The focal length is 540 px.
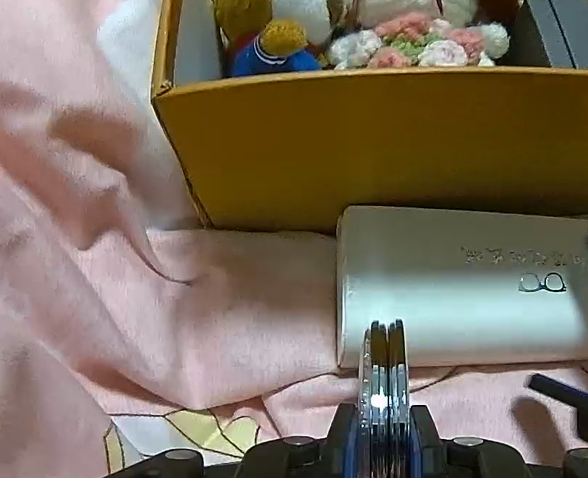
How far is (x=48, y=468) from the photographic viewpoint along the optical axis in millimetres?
132

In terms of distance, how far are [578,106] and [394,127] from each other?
0.058m

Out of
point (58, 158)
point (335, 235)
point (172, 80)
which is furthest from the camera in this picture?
point (335, 235)

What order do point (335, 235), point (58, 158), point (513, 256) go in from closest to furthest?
point (58, 158)
point (513, 256)
point (335, 235)

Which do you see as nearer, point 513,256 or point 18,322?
point 18,322

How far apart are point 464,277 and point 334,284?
51mm

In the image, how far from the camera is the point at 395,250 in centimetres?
19.8

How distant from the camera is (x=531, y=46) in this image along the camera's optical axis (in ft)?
0.643

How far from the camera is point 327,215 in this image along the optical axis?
215 millimetres

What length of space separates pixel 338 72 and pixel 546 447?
0.164 m

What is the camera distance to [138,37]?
0.208 m

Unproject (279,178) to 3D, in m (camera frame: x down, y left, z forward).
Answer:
(-0.021, 0.005, 0.185)

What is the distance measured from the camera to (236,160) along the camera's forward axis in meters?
0.173

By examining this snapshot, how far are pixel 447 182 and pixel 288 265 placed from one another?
0.229 ft

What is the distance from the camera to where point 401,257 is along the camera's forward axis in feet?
0.647

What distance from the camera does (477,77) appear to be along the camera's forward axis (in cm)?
13.5

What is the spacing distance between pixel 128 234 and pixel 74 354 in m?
0.052

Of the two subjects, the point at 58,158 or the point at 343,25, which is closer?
the point at 58,158

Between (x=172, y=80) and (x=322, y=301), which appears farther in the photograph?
(x=322, y=301)

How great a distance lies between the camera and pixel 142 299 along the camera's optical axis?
0.199 metres

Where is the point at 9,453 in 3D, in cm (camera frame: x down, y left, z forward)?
(5.3, 7.7, 11.9)

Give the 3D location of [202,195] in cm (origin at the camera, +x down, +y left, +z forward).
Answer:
(-1.6, 3.3, 19.5)
